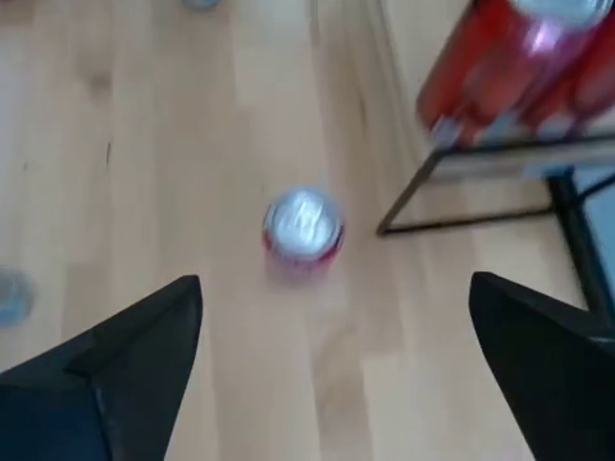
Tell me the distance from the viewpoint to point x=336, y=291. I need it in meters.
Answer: Point x=336, y=291 sits about 0.421m away.
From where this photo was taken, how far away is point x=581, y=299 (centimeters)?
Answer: 43.7cm or so.
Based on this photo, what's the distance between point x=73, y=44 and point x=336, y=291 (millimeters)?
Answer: 423mm or so.
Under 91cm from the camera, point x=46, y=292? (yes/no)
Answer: Yes
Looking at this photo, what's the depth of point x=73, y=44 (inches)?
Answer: Point x=73, y=44 sits about 19.1in away.
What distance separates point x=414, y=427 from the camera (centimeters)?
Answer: It's about 39.0cm away.
